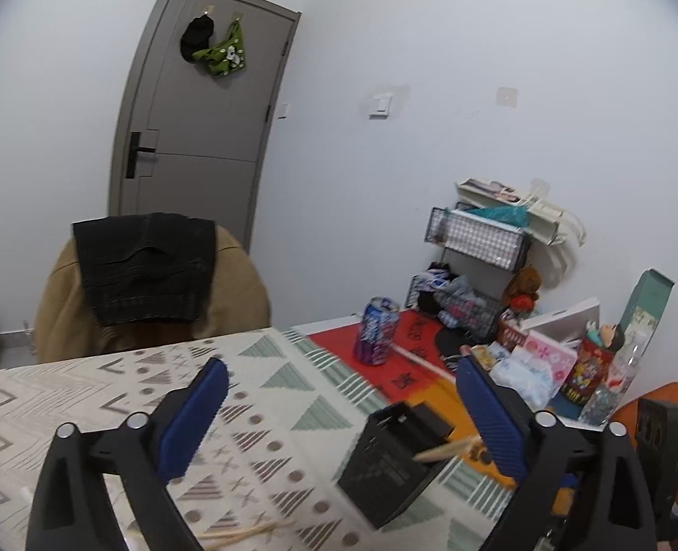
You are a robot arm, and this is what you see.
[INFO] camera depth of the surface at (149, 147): 115.1 cm
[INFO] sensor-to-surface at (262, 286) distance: 61.6 cm
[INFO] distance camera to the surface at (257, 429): 31.4 cm
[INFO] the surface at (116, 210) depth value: 115.5 cm
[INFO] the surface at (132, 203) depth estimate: 120.3 cm
